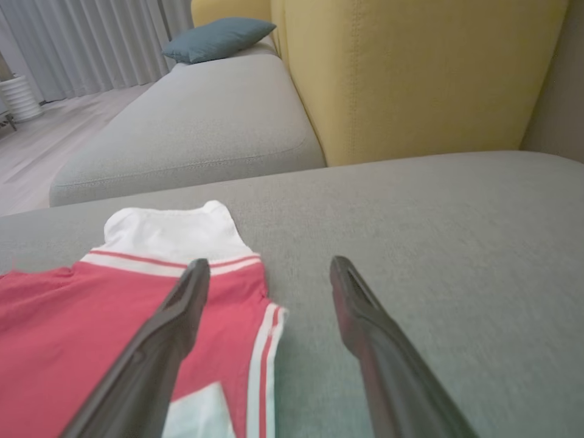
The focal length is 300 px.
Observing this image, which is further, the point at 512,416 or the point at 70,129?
the point at 70,129

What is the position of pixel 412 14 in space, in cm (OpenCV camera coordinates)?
(14.9, -25.4, 40.0)

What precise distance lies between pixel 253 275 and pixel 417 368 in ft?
0.514

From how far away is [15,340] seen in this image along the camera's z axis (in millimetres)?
184

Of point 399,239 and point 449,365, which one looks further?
point 399,239

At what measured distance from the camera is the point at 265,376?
0.493 feet

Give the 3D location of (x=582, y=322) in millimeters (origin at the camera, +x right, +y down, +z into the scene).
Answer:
(177, 63, 185)

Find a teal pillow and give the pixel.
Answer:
(216, 38)

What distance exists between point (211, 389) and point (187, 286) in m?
0.094

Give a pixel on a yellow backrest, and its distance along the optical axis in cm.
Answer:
(411, 73), 43.7 cm

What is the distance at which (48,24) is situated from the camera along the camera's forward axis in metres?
2.964

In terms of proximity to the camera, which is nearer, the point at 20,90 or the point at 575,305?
the point at 575,305

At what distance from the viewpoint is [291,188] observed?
13.68 inches

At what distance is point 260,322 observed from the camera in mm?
173

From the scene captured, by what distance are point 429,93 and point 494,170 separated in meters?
0.161

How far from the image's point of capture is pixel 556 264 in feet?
0.734

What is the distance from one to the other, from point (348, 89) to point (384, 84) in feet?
0.168

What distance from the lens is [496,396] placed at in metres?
0.154

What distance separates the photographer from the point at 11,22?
2.893 metres
